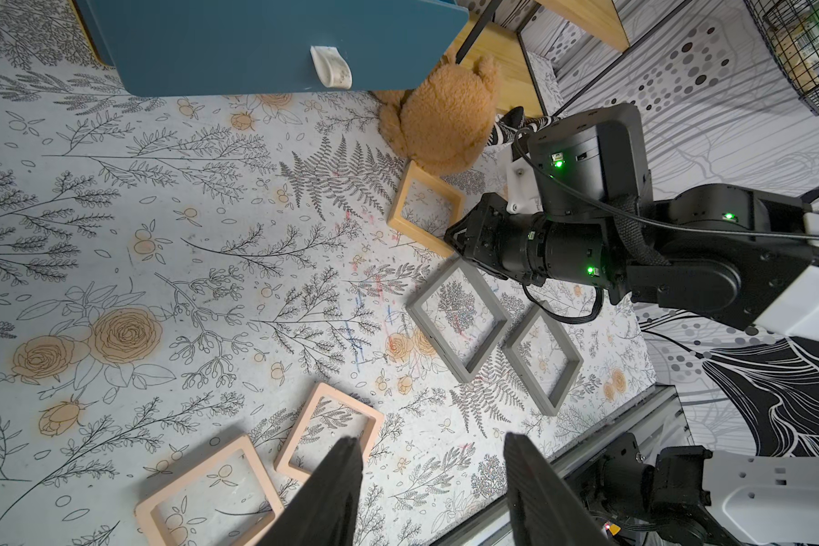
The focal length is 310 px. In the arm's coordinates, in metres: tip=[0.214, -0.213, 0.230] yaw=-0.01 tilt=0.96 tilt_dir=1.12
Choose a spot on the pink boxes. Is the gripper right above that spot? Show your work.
Pink boxes: at (325, 392)
Where the gripper would land: (300, 415)
Offset right in the picture ≈ 0.017 m
Offset up in the picture ≈ 0.017 m
Picture right, in the arm's axes = (cos(yaw), sin(yaw)) = (cos(-0.01), sin(-0.01)) = (1.000, -0.010)
Picture up, in the arm's axes = (-sin(yaw), cos(yaw)) = (0.010, 1.000)
Move = offset right × picture right + offset up × picture up = 0.017 × (1.000, -0.010) + 0.017 × (0.010, 1.000) = (0.017, 0.017) m
Target = tip + move = (0.214, -0.213) + (0.017, 0.017) = (0.231, -0.196) m
Length of the move = √(0.017² + 0.017²) = 0.024 m
Lined up (within 0.02 m)? 0.024 ≥ 0.02, so no
